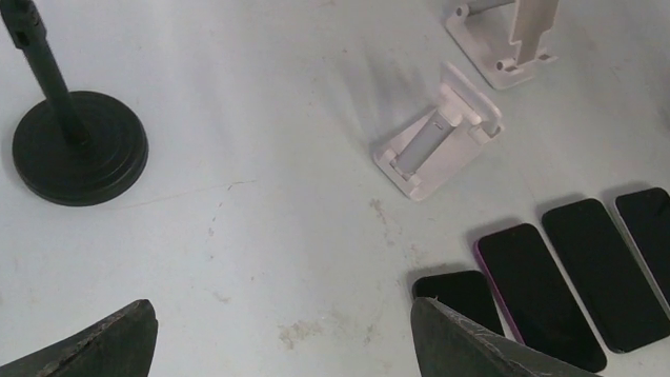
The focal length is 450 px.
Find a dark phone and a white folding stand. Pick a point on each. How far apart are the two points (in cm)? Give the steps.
Dark phone: at (631, 320), depth ~ 41.6 cm
White folding stand: at (426, 153), depth ~ 40.0 cm
Gap across the image ~ 24.8 cm
Depth gap = 41.6 - 40.0 = 1.6 cm
Distance = sqrt(gap across the image**2 + depth gap**2) = sqrt(24.8**2 + 1.6**2) = 24.9 cm
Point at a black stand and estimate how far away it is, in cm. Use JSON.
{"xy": [80, 137], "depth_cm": 38.2}
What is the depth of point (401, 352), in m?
0.381
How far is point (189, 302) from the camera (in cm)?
37.0
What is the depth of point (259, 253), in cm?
39.4
